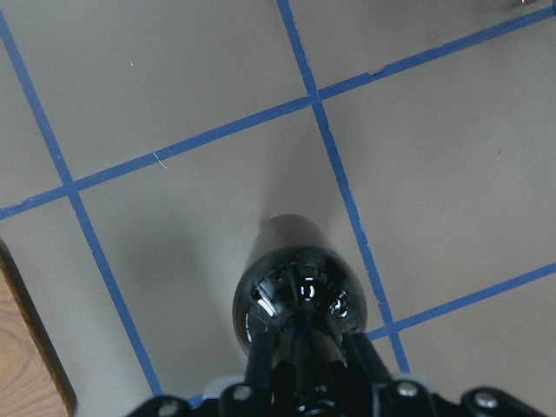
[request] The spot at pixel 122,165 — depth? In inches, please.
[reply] 15 inches
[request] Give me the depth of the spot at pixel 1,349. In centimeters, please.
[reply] 39 centimeters
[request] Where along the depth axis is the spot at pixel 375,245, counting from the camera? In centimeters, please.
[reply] 39 centimeters
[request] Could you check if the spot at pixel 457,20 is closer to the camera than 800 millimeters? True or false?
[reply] true
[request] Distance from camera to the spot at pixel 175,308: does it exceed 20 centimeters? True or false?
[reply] true
